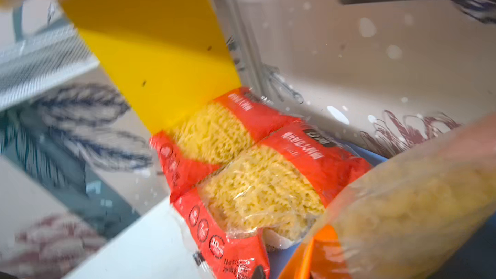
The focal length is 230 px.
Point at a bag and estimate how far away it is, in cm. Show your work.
Location: (234, 122)
Endpoints: (162, 168), (263, 103)
Size in the image = sqrt((263 - 162)^2 + (168 - 103)^2) = 120 px
True size: about 19.3 cm
Depth = focal length * true size / size in the image = 230 * 19.3 / 120 = 37.0 cm
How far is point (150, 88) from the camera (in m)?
0.361
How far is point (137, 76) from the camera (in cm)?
34.5
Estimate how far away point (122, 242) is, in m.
0.513
